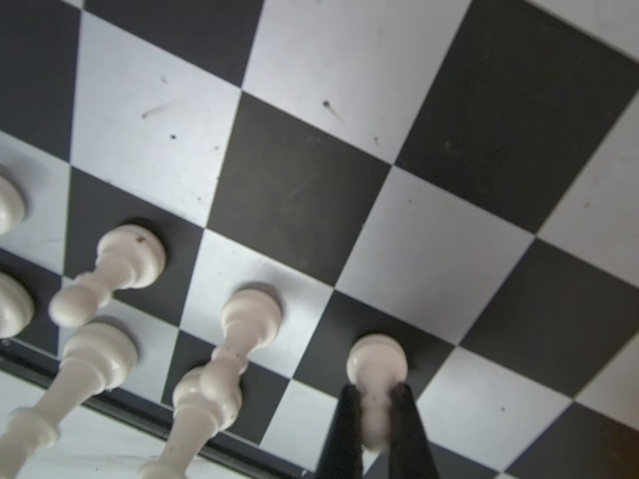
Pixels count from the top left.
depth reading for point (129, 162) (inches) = 3.8
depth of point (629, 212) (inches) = 2.8
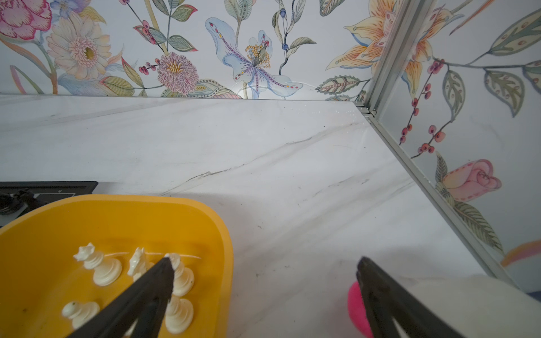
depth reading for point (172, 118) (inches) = 14.0
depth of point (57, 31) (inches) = 15.0
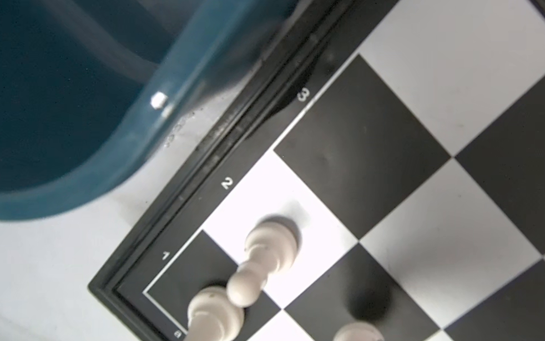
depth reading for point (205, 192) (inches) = 4.8
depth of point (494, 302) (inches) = 3.8
